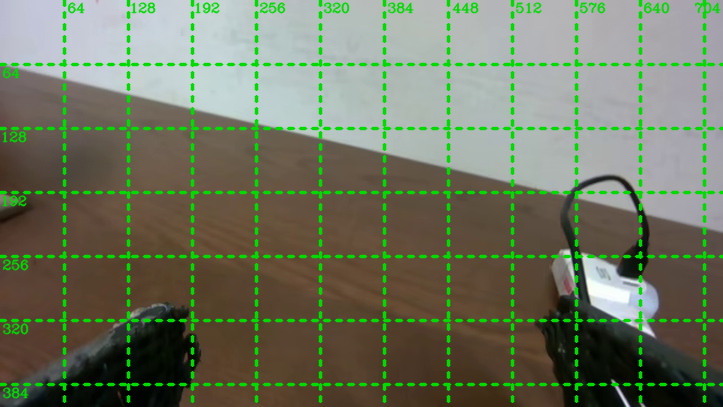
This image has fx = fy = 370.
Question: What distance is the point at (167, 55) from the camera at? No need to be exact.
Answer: 68 centimeters

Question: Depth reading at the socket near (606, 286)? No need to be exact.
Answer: 31 centimeters

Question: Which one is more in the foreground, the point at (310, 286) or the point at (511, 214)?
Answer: the point at (310, 286)

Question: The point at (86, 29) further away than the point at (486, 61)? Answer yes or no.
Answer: yes

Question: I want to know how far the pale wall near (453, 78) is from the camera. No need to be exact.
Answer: 56 centimeters

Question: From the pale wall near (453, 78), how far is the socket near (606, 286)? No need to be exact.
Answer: 37 centimeters

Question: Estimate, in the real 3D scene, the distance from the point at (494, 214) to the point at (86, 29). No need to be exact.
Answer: 81 centimeters

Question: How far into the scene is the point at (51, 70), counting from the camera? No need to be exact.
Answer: 77 centimeters

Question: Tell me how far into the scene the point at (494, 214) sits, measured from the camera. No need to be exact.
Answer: 50 centimeters

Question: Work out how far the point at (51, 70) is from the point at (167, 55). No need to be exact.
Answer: 31 centimeters

